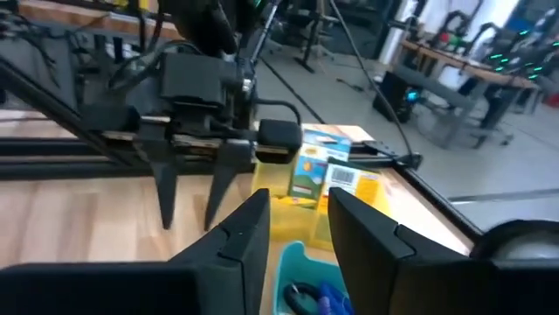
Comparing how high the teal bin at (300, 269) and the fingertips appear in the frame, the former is lower.
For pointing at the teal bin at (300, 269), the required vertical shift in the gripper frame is down.
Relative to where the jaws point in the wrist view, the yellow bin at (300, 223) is 5.9 inches down.
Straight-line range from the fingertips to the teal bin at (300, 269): 8.9 inches.
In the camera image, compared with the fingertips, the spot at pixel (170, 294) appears lower.
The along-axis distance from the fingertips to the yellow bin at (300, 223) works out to 8.3 inches.
